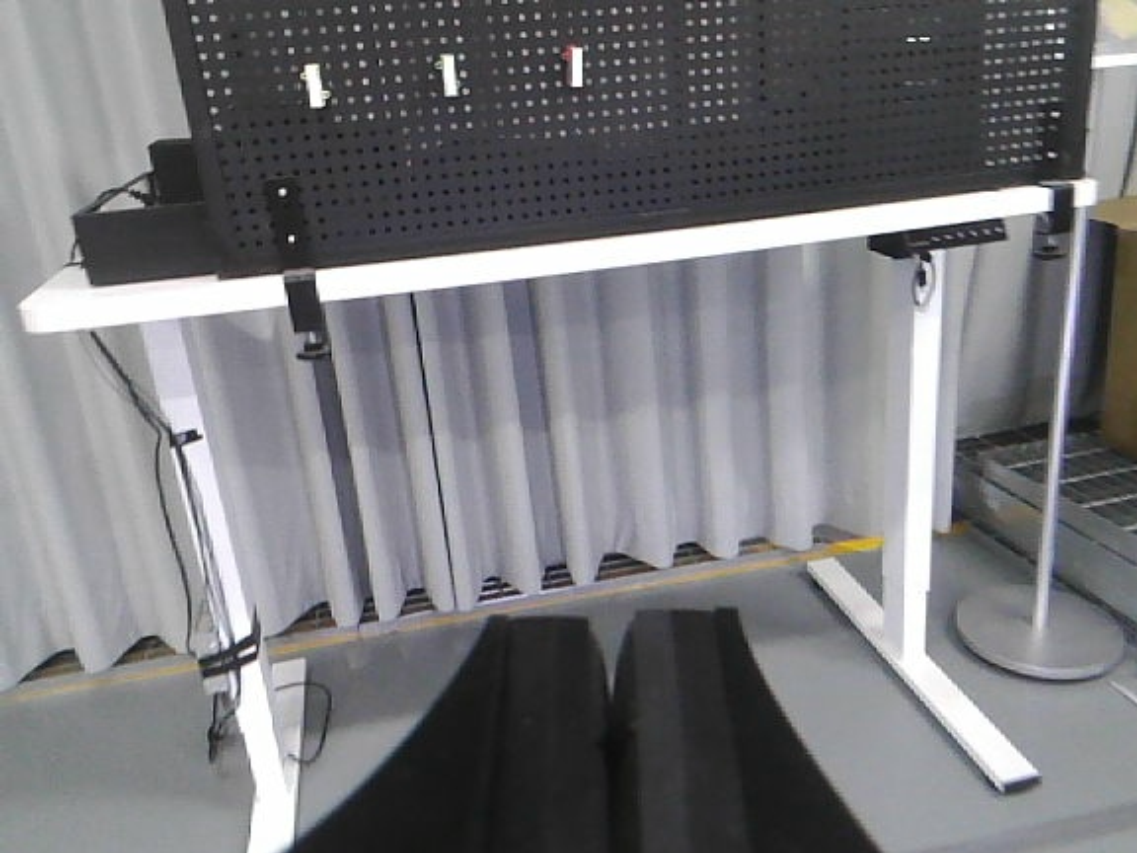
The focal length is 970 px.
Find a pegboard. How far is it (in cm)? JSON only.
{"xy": [717, 109], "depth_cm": 104.9}
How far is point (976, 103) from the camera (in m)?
1.12
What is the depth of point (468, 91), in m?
0.98
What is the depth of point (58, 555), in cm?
170.9
